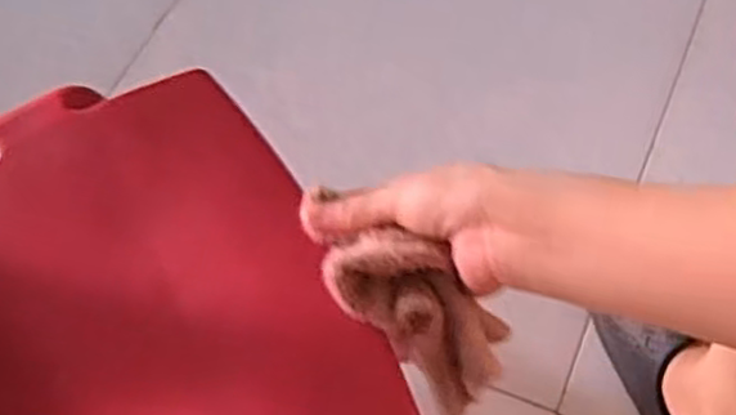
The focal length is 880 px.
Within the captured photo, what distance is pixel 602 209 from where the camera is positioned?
0.41 metres

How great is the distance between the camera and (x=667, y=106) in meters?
0.87

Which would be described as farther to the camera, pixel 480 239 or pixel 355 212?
pixel 355 212

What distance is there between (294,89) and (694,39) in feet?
1.36

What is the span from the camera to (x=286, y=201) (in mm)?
532

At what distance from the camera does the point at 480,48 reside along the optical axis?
91.0cm

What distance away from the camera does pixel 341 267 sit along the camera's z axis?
1.535 feet

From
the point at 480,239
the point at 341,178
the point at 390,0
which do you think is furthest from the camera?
the point at 390,0

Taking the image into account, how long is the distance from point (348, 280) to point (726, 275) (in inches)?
7.53

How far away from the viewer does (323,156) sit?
0.86 metres

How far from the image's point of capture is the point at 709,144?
2.758 ft

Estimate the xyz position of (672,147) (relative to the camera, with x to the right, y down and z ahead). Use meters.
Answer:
(0.300, -0.059, 0.849)

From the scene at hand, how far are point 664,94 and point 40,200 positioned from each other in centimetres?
60.4

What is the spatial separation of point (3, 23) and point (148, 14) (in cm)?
14.7

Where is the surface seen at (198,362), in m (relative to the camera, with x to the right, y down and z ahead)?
(-0.090, 0.084, 0.484)

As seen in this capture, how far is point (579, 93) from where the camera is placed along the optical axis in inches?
34.64

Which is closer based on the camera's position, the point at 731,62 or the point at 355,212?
the point at 355,212

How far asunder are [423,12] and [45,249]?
530 mm

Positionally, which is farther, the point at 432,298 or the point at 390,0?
the point at 390,0

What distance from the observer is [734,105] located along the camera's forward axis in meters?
0.86

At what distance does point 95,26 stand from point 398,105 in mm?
351

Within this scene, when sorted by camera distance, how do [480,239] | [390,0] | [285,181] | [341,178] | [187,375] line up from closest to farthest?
[480,239] < [187,375] < [285,181] < [341,178] < [390,0]

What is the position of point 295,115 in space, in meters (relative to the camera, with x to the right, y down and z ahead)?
(-0.069, -0.090, 0.883)
